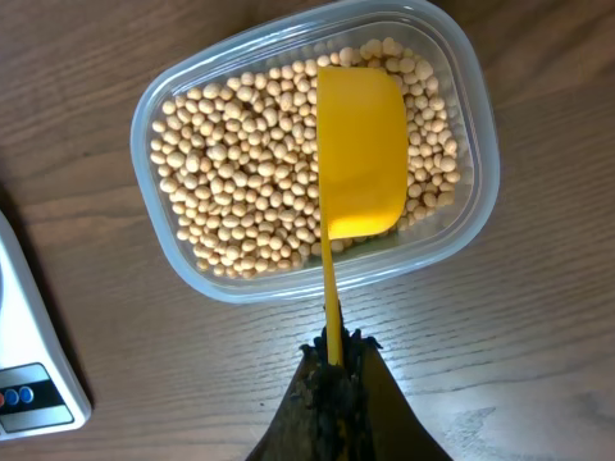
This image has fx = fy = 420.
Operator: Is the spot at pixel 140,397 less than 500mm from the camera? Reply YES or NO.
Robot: YES
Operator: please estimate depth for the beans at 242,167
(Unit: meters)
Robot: 0.200m from the camera.
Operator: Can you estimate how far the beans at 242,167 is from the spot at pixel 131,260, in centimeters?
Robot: Approximately 14.2cm.
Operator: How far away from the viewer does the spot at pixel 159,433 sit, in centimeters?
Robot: About 32.2cm from the camera.
